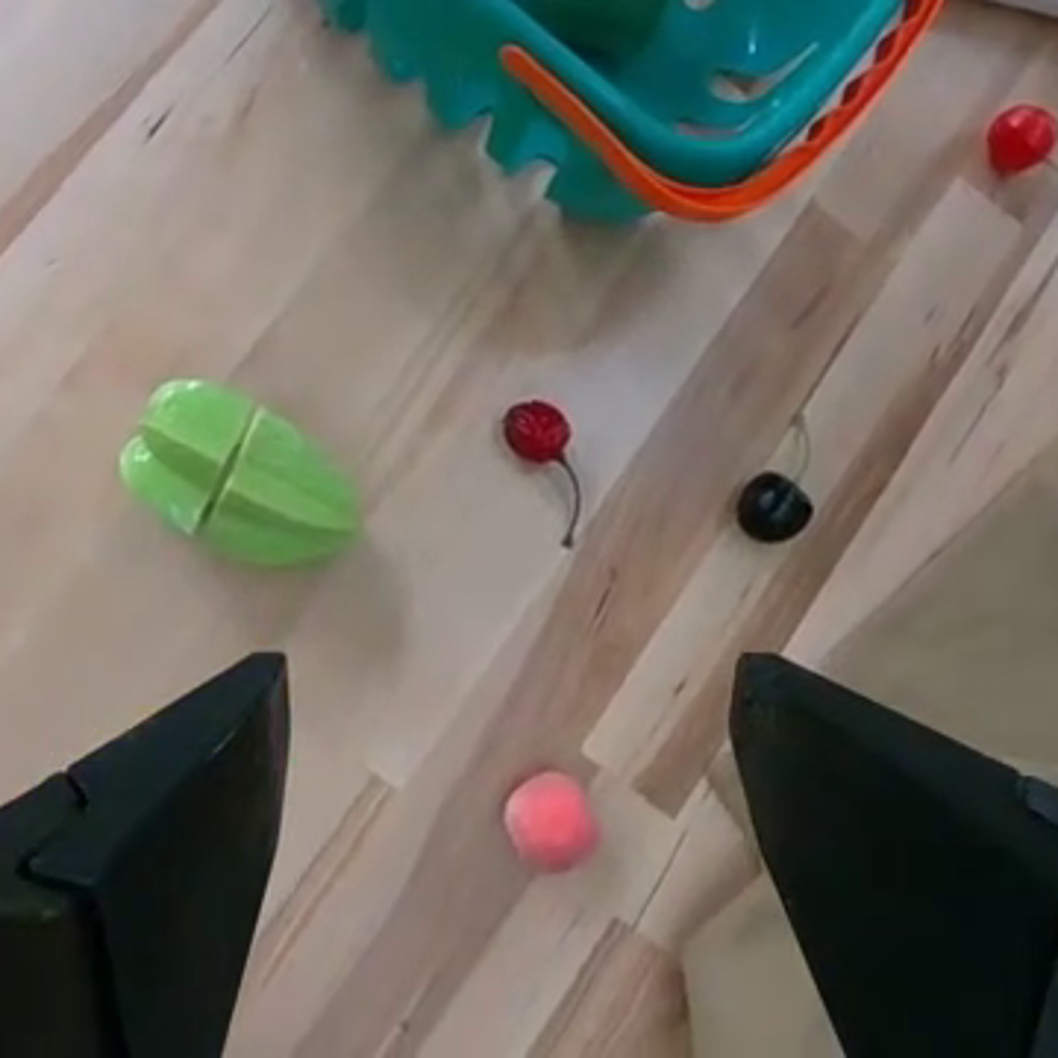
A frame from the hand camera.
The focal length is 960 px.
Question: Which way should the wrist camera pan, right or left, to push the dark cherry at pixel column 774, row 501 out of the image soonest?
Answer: left

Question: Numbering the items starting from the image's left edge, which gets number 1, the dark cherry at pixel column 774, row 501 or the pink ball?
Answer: the pink ball

